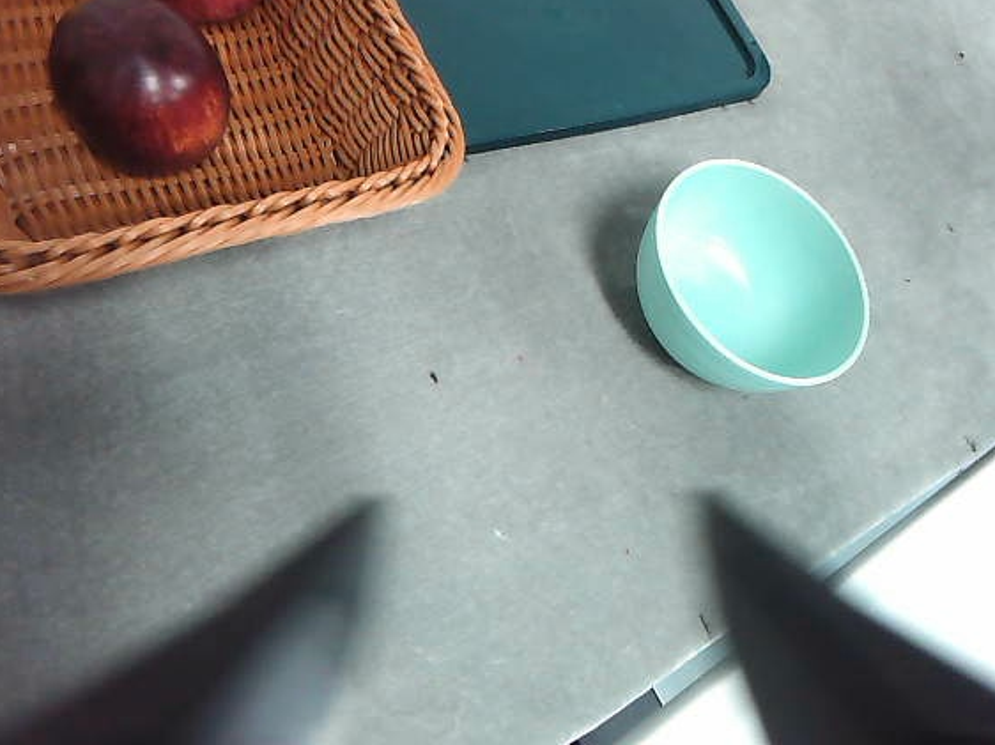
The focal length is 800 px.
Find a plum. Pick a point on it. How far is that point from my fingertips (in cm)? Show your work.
Where the fingertips would meet: pixel (547, 514), depth ≈ 12.3 cm
Plum: pixel (138, 76), depth ≈ 28.1 cm
Forward = object depth − fingertip depth = 28.1 − 12.3 = 15.8 cm
Right of the fingertips ≈ -14.1 cm
Down from the fingertips ≈ -11.5 cm
Straight-line distance = √(forward² + right² + down²) = √(15.8² + (-14.1)² + (-11.5)²) = 24.1 cm
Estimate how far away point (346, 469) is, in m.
0.318
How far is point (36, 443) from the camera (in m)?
0.279
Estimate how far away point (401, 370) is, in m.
0.345
